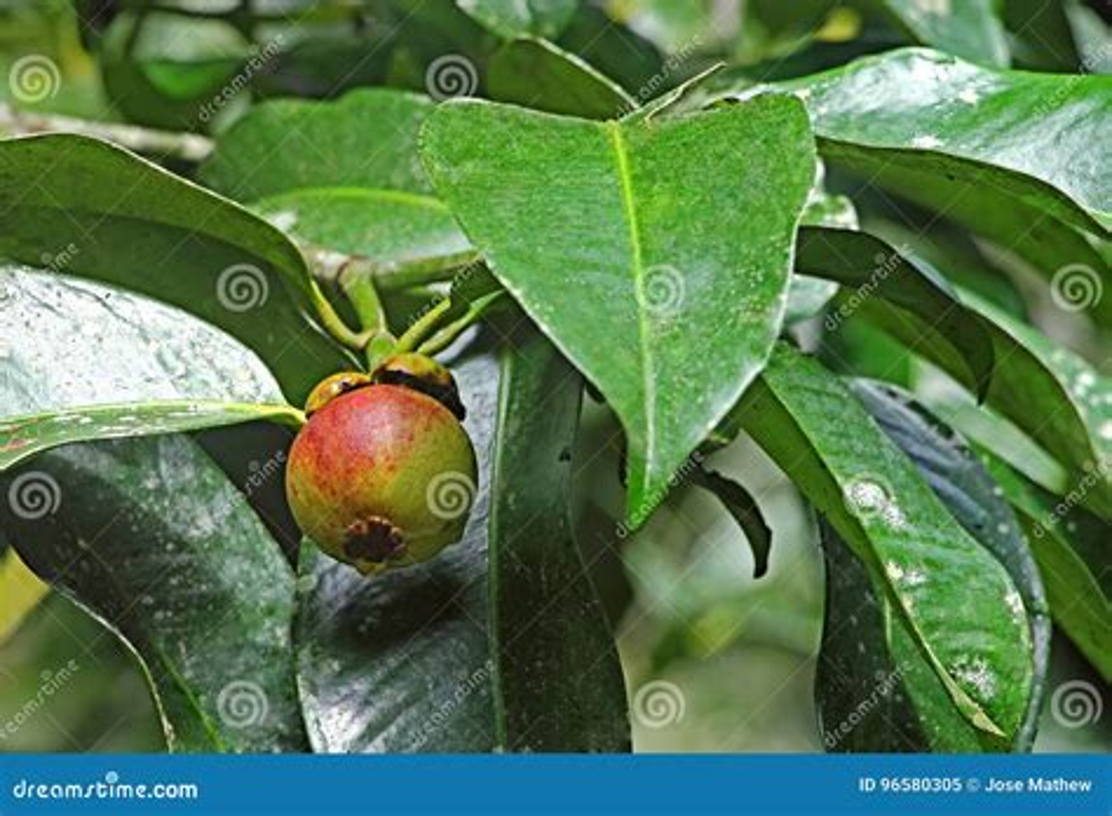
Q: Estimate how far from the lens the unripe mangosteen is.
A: ~703 mm
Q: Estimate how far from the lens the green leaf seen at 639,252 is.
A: ~619 mm
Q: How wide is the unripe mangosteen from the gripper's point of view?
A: ~49 mm
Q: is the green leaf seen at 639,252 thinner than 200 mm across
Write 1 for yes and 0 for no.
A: 1
